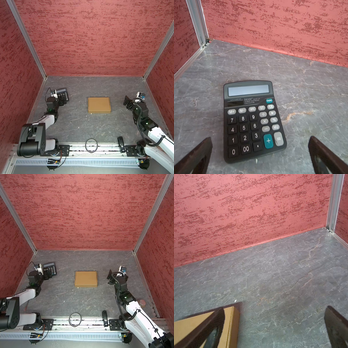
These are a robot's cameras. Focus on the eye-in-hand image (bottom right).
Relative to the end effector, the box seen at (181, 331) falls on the left.
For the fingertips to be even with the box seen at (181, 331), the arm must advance 9.8 centimetres.
